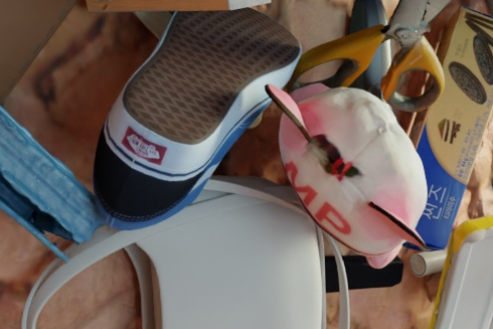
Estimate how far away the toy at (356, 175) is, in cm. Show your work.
Edge pixels: (307, 84), (395, 258)
Real span parallel to the image plane ≈ 13.6 cm
Span in pixels = √((395 - 307)² + (258 - 84)²) = 195 px
Focal length ≈ 920 px
Distance from the camera = focal length × real span / span in pixels = 920 × 13.6 / 195 = 64.2 cm
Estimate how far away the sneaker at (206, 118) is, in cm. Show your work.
Edge pixels: (270, 17), (106, 222)
Real span parallel to the image plane ≈ 17.3 cm
Span in pixels = √((270 - 106)² + (222 - 17)²) = 263 px
Distance from the camera = focal length × real span / span in pixels = 920 × 17.3 / 263 = 60.5 cm
